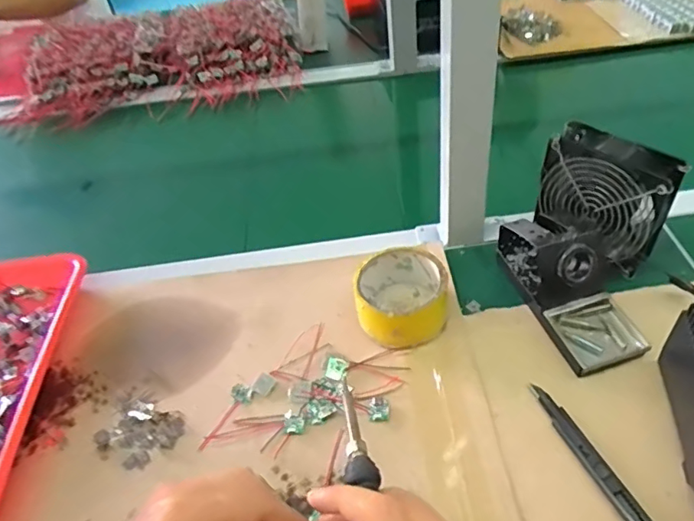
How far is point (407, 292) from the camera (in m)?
0.473
